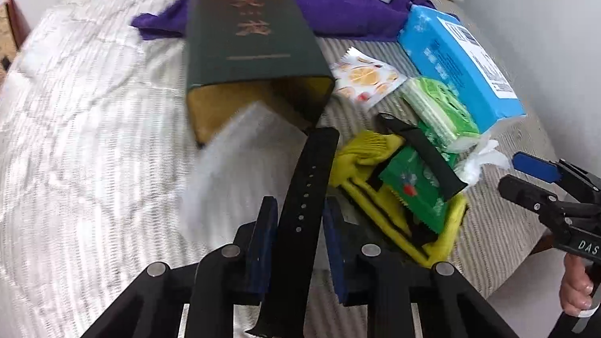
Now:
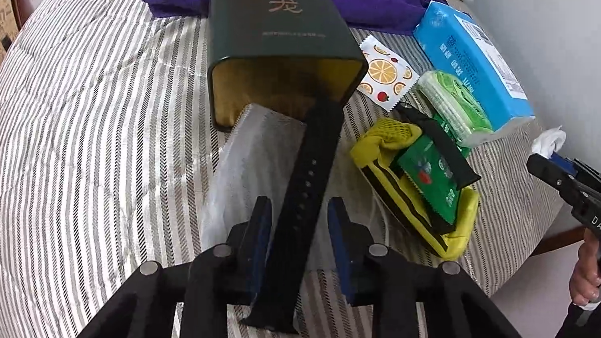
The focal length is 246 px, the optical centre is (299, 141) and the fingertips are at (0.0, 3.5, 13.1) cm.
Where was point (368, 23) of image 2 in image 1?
[352, 33]
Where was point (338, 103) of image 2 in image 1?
[310, 120]
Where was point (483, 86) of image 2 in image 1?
[468, 89]
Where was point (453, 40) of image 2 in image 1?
[437, 43]
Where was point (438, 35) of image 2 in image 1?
[421, 39]
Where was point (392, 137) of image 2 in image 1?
[367, 153]
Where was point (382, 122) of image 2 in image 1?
[361, 134]
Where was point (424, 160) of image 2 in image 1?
[408, 171]
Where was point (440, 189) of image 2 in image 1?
[426, 199]
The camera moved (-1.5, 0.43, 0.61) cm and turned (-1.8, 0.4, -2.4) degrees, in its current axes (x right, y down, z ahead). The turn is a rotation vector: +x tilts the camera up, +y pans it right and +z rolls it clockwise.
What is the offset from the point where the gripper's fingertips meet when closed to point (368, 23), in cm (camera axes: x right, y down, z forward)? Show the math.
Match in image 1: (352, 33)
Lens distortion: too large to triangulate
Depth by eye ~ 23.3 cm
Right of the camera ~ 7.4 cm
Down from the camera ~ -12.6 cm
From the fingertips = (right, down, depth) - fingertips = (7.4, -12.6, 23.3) - (0.0, 3.5, 13.1) = (7.4, -16.1, 10.2) cm
Would closing now pinch that exact spot? no
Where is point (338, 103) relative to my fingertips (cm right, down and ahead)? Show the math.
Match in image 1: (310, 120)
Lens distortion: small
Without the rotation = (310, 120) rotated by (1.8, -0.4, 2.4) degrees = (309, 113)
Parallax in x = 309 - 338 = -29 px
Pixels from centre = 309 - 299 = 10 px
Depth = (focal length * move right - pixels from centre * move ahead) / parallax = (246 * (-1.5) - 10 * 0.61) / (-29) = (-369 - 6.1) / (-29) = -375.1 / (-29) = 12.9 cm
Right of the camera = (x - centre x) * depth / focal length = (338 - 299) * 12.9 / 246 = 2.0 cm
Down from the camera = (y - centre y) * depth / focal length = (103 - 141) * 12.9 / 246 = -2.0 cm
From the fingertips = (right, down, depth) - fingertips = (2.0, -2.0, 12.9) - (0.0, 3.5, 13.1) = (2.0, -5.5, -0.2) cm
Would closing now pinch that exact spot? no
